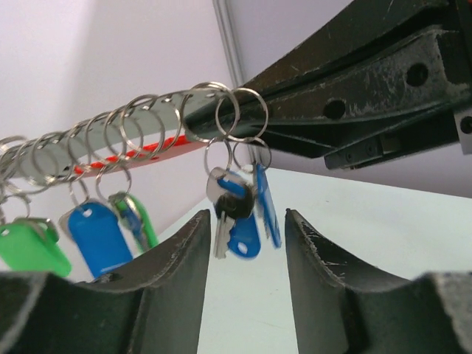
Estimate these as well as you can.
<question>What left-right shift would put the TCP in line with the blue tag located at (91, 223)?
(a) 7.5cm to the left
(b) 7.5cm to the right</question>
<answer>a</answer>
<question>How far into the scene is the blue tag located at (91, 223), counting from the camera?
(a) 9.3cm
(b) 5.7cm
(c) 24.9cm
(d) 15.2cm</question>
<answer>d</answer>
